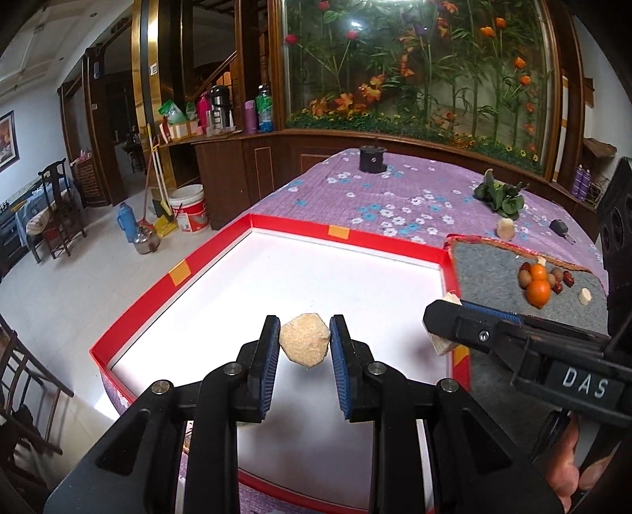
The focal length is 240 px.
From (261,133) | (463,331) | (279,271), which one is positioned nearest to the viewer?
(463,331)

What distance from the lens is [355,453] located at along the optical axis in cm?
11.0

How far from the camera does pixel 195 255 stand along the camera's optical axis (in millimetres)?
245

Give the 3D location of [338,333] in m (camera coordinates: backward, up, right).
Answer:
(-0.103, -0.032, 0.015)

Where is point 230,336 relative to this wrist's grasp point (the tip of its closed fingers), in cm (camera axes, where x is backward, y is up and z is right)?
(-5.8, -2.9, -6.0)

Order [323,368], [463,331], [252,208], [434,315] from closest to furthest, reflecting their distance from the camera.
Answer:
[463,331] → [434,315] → [323,368] → [252,208]

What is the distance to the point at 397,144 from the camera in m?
1.21

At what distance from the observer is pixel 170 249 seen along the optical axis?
5.587 feet

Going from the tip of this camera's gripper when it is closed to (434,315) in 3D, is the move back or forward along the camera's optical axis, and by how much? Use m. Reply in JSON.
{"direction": "back", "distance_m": 0.019}

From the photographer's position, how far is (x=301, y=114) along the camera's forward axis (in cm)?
137.6

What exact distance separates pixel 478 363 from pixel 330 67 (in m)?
1.58

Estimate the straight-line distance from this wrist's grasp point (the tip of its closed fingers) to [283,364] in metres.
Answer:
0.06

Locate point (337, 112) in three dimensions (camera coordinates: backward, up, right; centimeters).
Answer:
(-127.1, 88.4, 20.7)

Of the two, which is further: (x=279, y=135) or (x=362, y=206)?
(x=279, y=135)

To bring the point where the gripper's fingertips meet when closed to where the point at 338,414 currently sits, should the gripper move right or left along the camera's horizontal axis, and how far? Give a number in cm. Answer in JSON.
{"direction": "right", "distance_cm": 2.3}

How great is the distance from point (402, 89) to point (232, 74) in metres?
1.15

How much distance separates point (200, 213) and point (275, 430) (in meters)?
1.92

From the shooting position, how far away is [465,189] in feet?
1.65

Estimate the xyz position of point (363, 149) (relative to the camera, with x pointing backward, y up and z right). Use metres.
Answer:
(-0.546, 0.271, 0.147)

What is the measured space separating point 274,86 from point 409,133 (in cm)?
88.0

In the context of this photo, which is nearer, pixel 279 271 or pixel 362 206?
pixel 279 271

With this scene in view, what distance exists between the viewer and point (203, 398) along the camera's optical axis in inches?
2.41

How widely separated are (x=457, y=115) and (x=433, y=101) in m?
0.17

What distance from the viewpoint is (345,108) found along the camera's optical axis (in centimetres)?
123.9

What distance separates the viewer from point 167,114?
1.44 metres

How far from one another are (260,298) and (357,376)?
164 millimetres

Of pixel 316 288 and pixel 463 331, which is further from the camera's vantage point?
pixel 316 288
